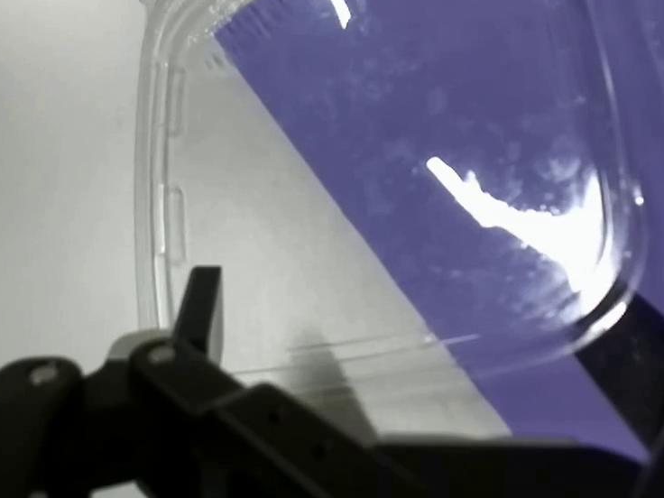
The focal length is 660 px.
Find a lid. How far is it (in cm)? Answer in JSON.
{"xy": [382, 163], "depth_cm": 20.7}
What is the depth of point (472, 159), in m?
0.200
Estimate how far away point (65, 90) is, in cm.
25.7
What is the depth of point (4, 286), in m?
0.232
